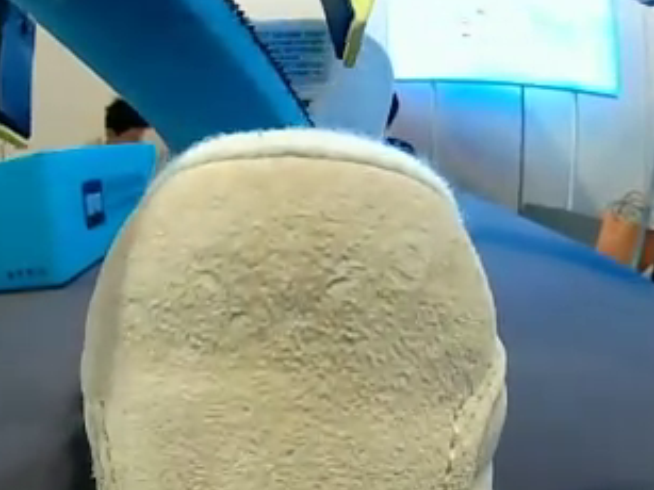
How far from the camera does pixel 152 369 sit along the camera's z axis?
58 mm

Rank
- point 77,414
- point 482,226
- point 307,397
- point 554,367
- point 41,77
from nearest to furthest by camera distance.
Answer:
point 307,397, point 77,414, point 554,367, point 482,226, point 41,77

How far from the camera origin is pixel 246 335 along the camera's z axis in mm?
58

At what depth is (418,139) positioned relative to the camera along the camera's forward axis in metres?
2.160

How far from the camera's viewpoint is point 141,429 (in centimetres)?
5.6

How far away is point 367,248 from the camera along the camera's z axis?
0.199ft

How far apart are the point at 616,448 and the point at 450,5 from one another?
6.813 feet

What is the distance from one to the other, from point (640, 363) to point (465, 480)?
264 mm

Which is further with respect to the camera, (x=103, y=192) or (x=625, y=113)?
(x=625, y=113)

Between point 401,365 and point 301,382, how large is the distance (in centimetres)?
1.4

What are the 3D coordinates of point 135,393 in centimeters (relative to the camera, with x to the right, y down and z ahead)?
(-2.7, 2.0, 5.7)

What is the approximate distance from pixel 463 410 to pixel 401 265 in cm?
2.4

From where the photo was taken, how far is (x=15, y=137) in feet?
0.317

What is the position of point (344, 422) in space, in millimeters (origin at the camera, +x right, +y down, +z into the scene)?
(2, 24, 57)

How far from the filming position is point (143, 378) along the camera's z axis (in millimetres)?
58

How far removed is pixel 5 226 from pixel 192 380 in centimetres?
45.0

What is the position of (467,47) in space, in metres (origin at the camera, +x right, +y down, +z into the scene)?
(0.623, -0.901, 1.821)

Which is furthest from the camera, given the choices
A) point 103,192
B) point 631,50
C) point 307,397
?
point 631,50

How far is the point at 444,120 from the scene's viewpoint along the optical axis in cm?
211.4

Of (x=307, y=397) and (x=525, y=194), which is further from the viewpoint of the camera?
(x=525, y=194)

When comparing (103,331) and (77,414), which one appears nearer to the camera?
(103,331)

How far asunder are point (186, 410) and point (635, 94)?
8.227 feet

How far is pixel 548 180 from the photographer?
200.4 centimetres
